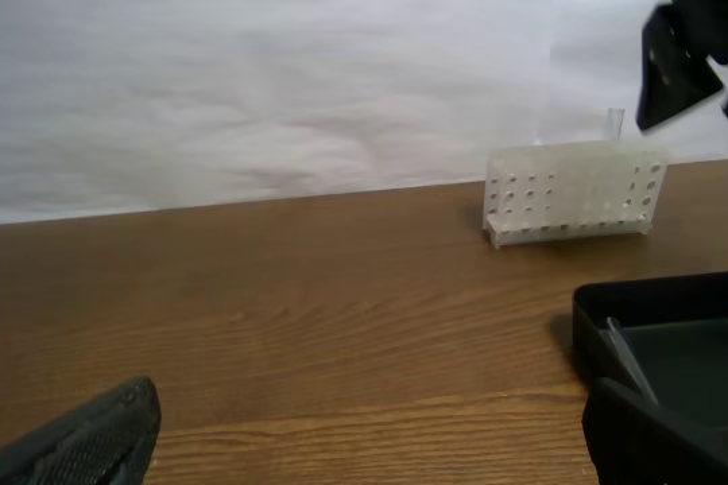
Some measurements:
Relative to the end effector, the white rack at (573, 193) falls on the right.
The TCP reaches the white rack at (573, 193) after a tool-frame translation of 0.193 m right, 0.084 m down and 0.378 m forward.
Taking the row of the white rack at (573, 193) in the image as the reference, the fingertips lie below it.
